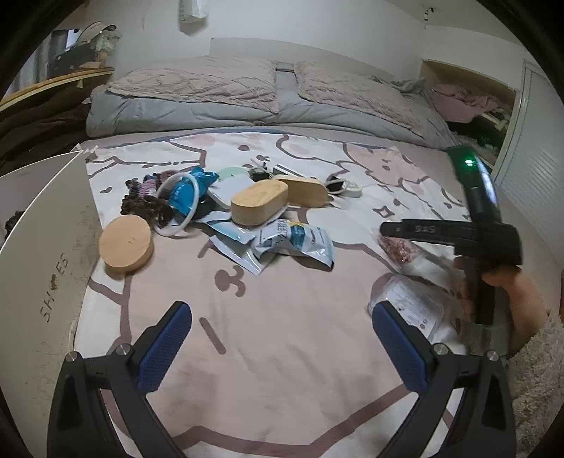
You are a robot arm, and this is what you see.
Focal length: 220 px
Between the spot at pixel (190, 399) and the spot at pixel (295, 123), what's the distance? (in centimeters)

86.3

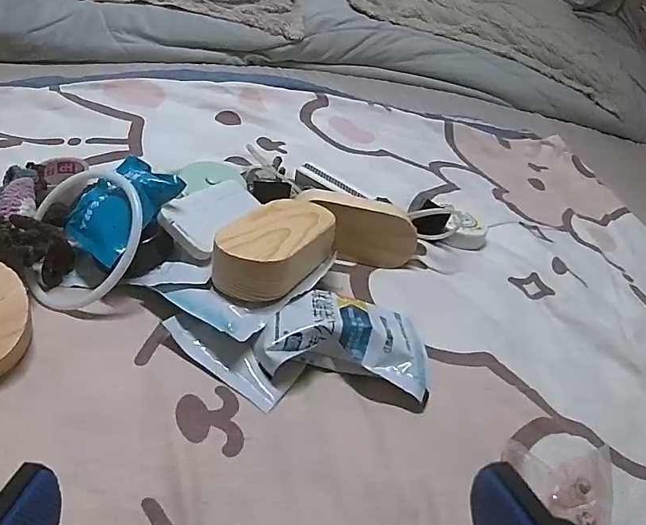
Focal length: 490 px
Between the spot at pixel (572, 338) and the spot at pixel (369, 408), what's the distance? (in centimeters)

17.4

